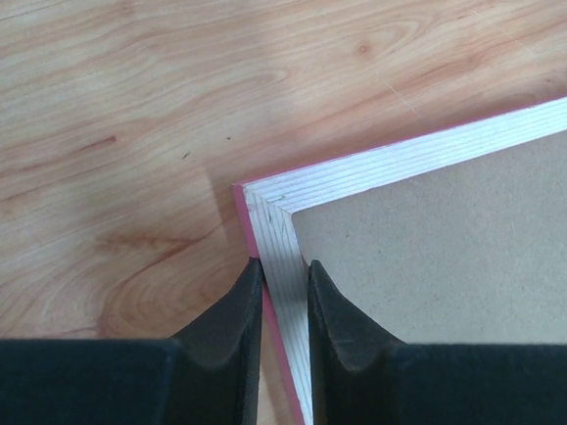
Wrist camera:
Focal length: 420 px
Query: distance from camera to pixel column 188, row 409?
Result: 4.8 centimetres
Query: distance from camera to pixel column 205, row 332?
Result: 8.2 centimetres
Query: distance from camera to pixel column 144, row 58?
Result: 14.3 centimetres
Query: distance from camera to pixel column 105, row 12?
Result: 13.8 centimetres
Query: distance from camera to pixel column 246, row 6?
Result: 15.2 centimetres
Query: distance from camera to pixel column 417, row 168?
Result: 16.6 centimetres
